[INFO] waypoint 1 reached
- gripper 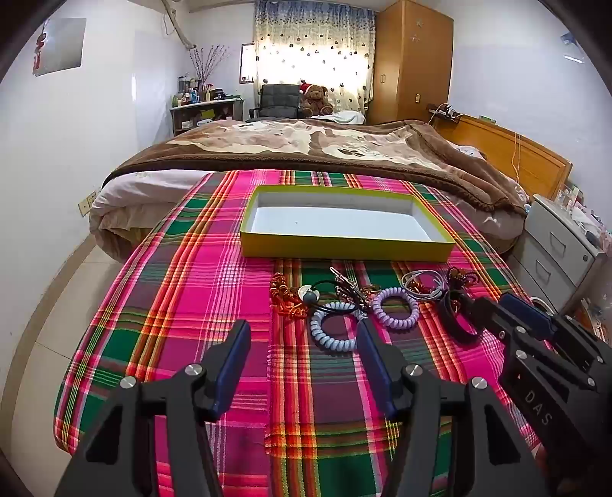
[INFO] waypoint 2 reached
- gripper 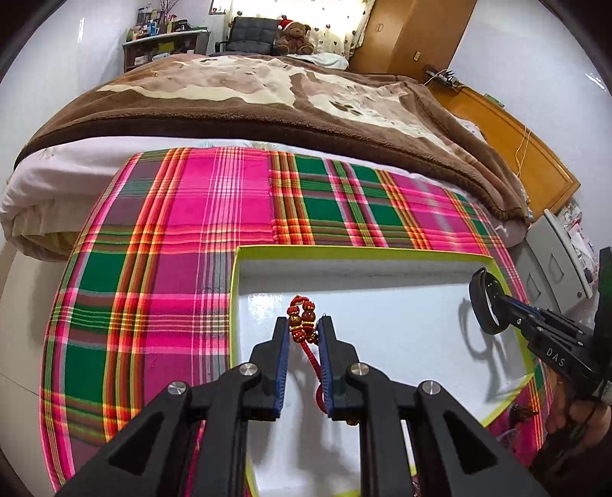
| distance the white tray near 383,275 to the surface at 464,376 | 0.12 m |
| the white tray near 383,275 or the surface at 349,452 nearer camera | the surface at 349,452 |
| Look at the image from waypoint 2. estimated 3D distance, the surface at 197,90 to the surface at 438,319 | 0.74 m |
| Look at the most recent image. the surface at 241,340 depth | 0.14 m |
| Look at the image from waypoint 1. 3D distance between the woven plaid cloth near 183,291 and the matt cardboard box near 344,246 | 0.18 m |
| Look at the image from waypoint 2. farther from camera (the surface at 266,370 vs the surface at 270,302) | the surface at 270,302 |
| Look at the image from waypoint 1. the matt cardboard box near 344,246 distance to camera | 0.26 m |
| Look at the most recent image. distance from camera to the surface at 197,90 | 0.48 m |
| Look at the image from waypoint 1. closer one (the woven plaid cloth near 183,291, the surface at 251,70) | the woven plaid cloth near 183,291 |
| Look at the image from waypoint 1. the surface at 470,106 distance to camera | 1.24 m |
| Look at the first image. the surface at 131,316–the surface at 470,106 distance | 2.33 m |
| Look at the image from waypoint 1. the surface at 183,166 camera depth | 0.61 m |
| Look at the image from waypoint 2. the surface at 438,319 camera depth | 0.18 m |
